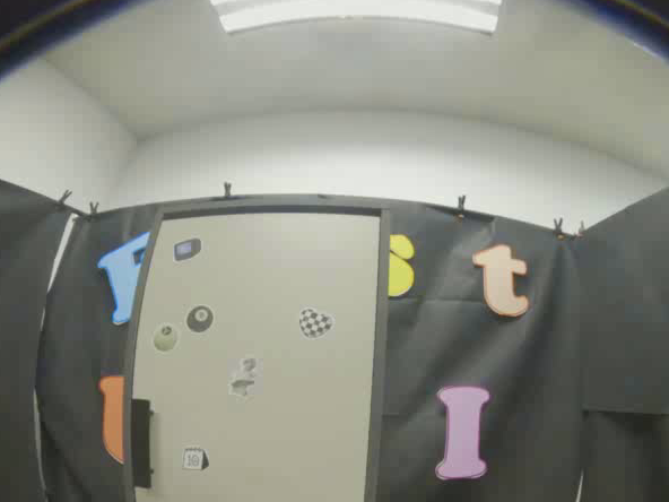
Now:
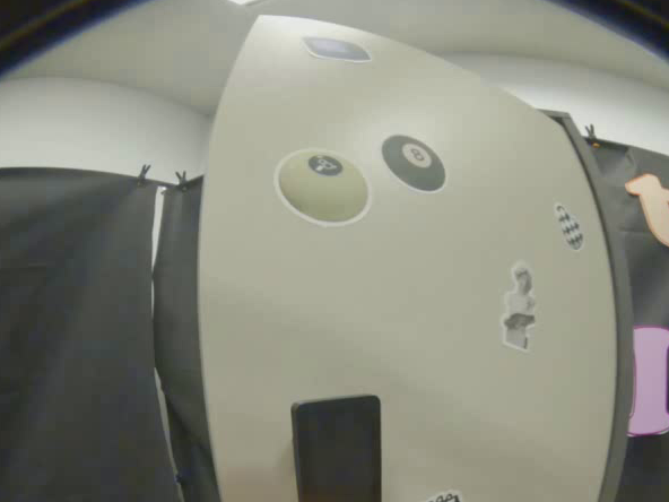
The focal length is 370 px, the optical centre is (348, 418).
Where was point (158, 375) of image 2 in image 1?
[36, 396]
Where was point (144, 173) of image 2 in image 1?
[64, 199]
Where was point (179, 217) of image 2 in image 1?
[81, 246]
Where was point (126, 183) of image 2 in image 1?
[47, 206]
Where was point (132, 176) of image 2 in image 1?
[54, 200]
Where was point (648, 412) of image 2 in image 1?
[459, 459]
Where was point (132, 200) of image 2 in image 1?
[48, 223]
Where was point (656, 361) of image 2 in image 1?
[468, 416]
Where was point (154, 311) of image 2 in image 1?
[41, 335]
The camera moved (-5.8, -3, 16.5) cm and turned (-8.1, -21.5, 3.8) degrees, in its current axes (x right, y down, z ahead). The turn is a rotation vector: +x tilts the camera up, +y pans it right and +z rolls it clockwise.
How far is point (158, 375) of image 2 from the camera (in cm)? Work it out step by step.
In image 1: (36, 396)
Lens distortion: too large to triangulate
Depth ≈ 105.4 cm
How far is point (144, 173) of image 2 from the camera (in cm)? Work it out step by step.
In image 1: (64, 199)
Lens distortion: too large to triangulate
Depth ≈ 88.4 cm
